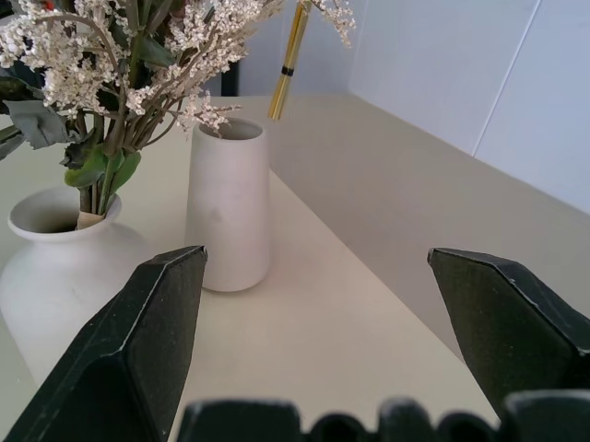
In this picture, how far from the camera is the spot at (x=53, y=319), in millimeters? 173 millimeters
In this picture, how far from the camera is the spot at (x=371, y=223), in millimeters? 469 millimeters
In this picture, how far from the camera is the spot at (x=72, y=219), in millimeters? 195 millimeters
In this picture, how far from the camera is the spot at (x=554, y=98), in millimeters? 542 millimeters
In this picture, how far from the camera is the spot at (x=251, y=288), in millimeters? 342 millimeters
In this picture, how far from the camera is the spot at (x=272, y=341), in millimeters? 298 millimeters
